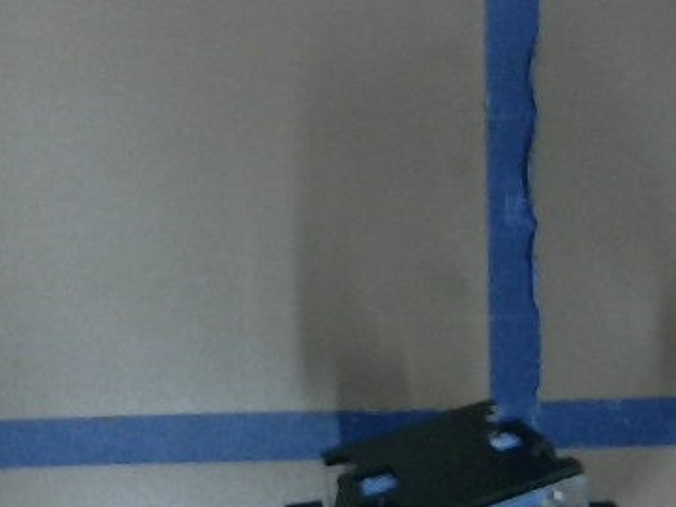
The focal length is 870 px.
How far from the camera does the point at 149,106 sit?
160 millimetres

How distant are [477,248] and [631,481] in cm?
5.4

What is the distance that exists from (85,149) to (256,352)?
1.92 inches

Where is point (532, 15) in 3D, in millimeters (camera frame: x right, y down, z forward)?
(35, -42, 153)

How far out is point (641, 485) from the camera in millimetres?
165

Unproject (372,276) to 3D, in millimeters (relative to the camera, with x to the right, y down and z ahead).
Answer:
(7, 4, 162)

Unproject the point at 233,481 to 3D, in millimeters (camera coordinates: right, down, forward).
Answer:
(-20, 44, 170)

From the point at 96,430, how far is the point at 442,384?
0.067 metres

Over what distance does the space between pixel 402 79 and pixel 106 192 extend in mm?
58

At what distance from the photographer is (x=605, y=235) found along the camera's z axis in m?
0.158

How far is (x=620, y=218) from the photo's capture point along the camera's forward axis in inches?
6.21

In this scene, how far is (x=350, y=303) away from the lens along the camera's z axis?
0.163m

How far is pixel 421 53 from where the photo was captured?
155 millimetres

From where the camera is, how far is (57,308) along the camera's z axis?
0.167 meters

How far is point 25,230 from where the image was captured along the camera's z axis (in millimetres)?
165

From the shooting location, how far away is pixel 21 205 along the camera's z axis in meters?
0.164

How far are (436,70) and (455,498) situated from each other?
7.4 cm

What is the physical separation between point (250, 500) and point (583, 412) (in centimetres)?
6.6
